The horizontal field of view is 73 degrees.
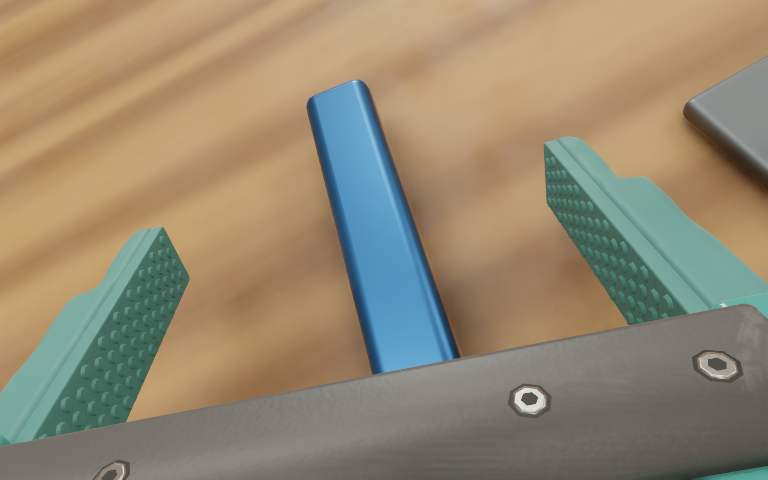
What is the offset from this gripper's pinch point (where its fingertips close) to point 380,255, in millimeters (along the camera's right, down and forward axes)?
(7, 12, -6)

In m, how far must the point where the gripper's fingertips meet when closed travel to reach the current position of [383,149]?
0.03

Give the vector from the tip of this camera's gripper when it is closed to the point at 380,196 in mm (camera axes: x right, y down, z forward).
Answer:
(7, -5, 3)

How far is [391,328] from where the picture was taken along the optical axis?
13.6cm

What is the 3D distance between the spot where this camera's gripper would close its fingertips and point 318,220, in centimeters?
4.0

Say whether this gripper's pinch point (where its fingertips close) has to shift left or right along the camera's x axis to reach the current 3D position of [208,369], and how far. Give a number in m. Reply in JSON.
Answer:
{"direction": "left", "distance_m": 0.051}

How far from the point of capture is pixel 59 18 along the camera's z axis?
29.7cm

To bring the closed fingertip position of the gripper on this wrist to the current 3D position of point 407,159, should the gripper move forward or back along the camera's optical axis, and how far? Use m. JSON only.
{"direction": "forward", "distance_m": 0.039}

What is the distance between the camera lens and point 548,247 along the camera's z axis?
16.3 centimetres

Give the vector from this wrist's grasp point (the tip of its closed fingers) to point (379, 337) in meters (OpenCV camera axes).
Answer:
(0.007, 0.033, -0.016)

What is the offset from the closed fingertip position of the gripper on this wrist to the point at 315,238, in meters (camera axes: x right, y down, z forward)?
(-0.017, 0.007, 0.034)

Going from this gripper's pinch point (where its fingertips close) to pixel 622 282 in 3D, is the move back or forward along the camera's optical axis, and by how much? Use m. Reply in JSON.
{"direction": "back", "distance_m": 0.048}

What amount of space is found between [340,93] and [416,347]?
0.09m

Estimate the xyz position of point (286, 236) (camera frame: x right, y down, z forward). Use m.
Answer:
(-0.036, -0.001, 0.190)

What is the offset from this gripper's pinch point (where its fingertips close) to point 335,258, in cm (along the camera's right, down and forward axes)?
(-0.9, 1.4, 2.8)

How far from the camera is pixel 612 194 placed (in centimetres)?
11.2

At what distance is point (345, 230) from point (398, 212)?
1.7cm

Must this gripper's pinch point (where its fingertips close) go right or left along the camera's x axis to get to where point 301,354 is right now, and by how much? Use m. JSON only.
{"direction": "left", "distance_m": 0.019}

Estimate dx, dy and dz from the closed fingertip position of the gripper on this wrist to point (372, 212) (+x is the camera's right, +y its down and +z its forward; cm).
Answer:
(0.5, 0.0, 0.2)

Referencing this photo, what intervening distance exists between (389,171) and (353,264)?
0.03 meters
